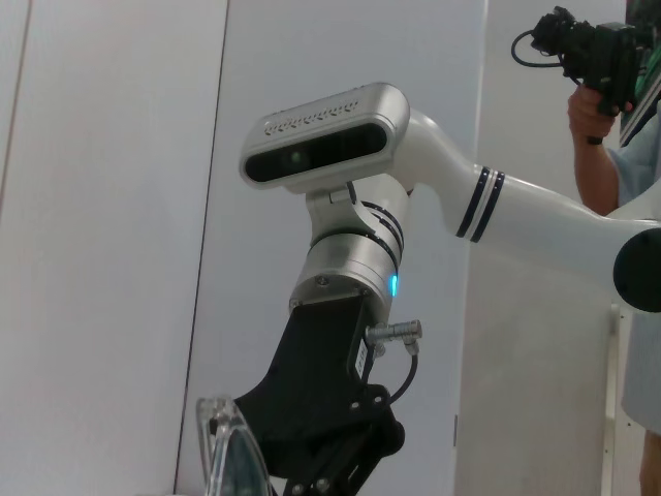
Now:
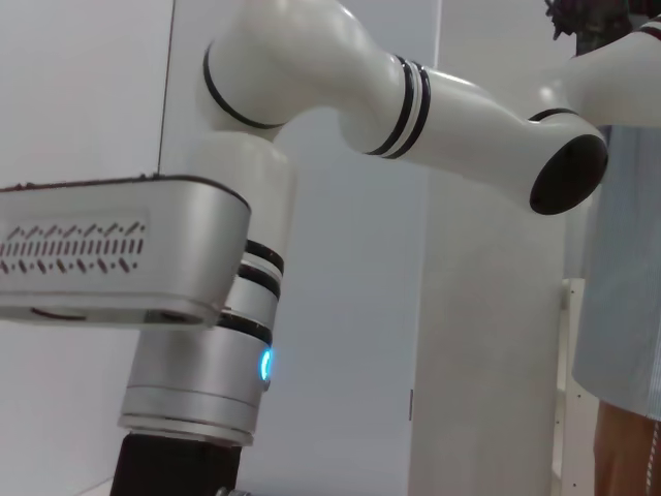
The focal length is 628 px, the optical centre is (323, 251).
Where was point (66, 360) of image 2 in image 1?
[120, 377]
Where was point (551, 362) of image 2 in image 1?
[599, 389]
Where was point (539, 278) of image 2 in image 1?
[587, 303]
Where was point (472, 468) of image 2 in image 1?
out of view
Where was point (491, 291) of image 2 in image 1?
[536, 316]
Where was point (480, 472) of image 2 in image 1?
out of view
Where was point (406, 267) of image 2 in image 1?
[451, 291]
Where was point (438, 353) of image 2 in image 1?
[482, 378]
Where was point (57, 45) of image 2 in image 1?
[118, 78]
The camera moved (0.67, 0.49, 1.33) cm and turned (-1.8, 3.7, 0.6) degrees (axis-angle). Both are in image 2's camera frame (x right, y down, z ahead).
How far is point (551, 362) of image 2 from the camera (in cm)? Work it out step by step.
In image 1: (599, 389)
Lens distortion: small
With the camera's turn undone = (599, 389) rotated by (1.8, -3.7, -0.6) degrees = (552, 363)
Shift in x = 552 - 551 = 1 px, too small to triangulate
Depth: about 186.7 cm
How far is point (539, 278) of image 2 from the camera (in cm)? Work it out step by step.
In image 1: (587, 303)
Lens distortion: small
With the camera's turn undone = (587, 303) rotated by (1.8, -3.7, -0.6) degrees = (540, 280)
Shift in y = 280 - 278 = 2 px, too small to triangulate
Depth: about 189.1 cm
